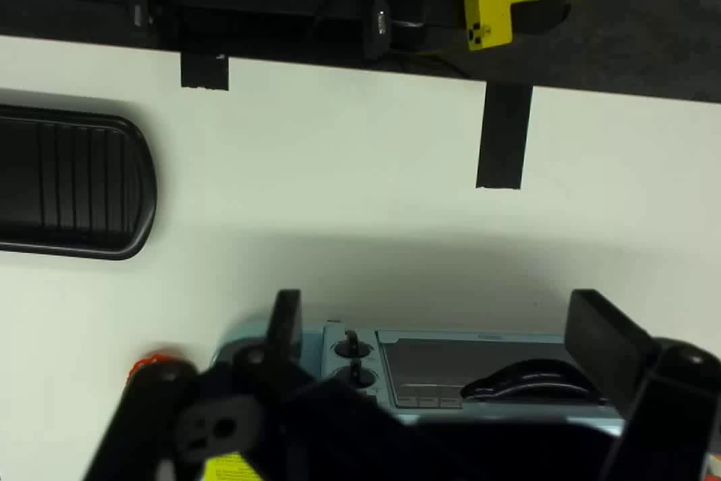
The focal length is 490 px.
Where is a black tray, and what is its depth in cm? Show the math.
Location: (30, 179)
Edges: (22, 251), (34, 109)
Size in the image = √((34 − 22)² + (251 − 109)²) = 143 px
True size ≈ 15.1 cm
Depth = focal length × true size / size in the image = 490 × 15.1 / 143 = 51.7 cm
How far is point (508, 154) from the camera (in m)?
0.537
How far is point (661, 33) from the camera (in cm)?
122.8
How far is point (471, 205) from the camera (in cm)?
55.1
